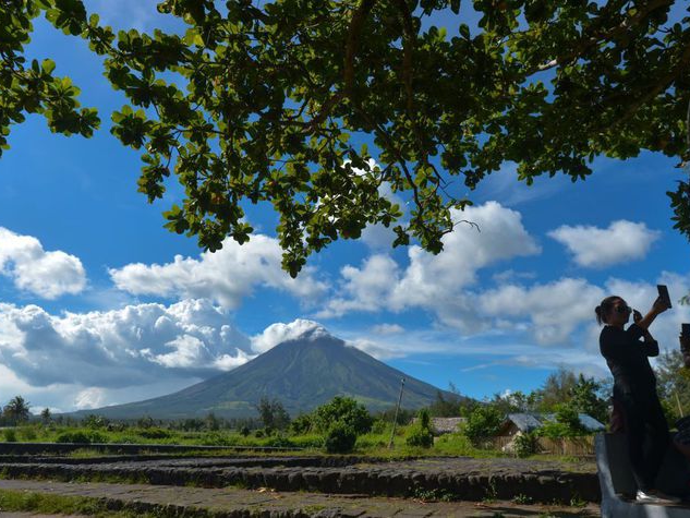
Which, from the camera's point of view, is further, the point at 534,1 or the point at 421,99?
the point at 421,99

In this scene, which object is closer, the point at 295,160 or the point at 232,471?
the point at 295,160

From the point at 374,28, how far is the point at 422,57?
23.5 inches

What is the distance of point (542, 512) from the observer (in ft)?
19.3

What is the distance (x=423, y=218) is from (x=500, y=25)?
348 cm

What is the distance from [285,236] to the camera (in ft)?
24.9

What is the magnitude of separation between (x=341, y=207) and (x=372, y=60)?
2564mm

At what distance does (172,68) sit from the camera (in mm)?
5036

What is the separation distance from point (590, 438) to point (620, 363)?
25836 mm

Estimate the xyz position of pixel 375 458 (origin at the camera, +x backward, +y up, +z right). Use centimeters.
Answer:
(-1596, -618, 95)

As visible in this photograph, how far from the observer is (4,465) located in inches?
494

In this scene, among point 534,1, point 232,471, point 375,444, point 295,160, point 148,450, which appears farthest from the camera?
point 375,444

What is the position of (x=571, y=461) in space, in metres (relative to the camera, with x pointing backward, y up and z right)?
(-13.54, -5.37, 6.01)

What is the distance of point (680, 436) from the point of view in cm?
295

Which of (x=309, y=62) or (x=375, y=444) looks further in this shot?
(x=375, y=444)

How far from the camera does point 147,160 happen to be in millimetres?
5815

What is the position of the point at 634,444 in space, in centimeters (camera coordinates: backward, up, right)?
(-311, -113, 177)

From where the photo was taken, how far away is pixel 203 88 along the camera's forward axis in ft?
17.2

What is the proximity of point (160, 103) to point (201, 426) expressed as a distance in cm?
7289

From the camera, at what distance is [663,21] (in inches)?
203

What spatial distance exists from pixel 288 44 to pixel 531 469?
716 cm

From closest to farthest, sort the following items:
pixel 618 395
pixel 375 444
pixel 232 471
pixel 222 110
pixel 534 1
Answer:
pixel 618 395 → pixel 534 1 → pixel 222 110 → pixel 232 471 → pixel 375 444

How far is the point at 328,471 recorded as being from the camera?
8.32m
